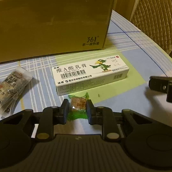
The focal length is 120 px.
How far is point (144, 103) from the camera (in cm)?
18.0
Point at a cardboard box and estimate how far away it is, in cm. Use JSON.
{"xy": [33, 27], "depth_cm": 18.1}
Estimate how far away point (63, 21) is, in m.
0.188
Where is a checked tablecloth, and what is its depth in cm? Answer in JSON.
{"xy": [137, 54], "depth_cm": 26.8}
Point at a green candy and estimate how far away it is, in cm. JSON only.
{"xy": [77, 108], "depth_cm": 14.4}
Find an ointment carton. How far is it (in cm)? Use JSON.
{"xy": [91, 75], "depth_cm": 18.0}
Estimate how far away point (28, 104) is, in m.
0.167
